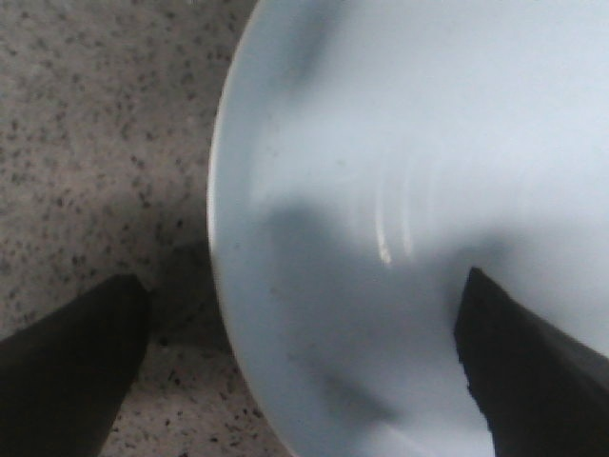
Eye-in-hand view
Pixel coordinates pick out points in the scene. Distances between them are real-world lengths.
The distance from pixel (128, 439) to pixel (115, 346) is 5.1 cm.
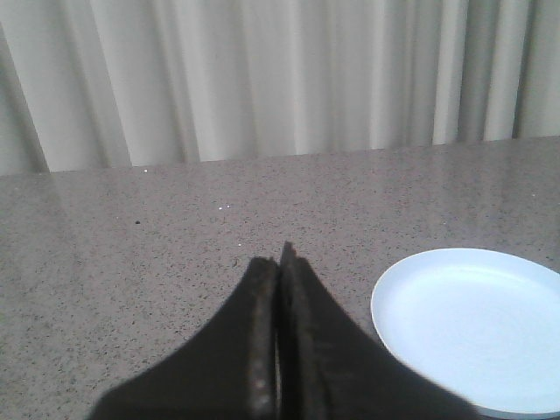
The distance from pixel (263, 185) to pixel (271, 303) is 56.6 cm.
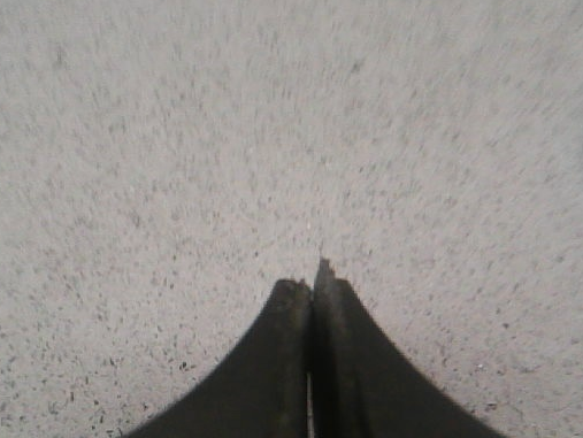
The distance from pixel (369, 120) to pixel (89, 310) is 17.9 cm.
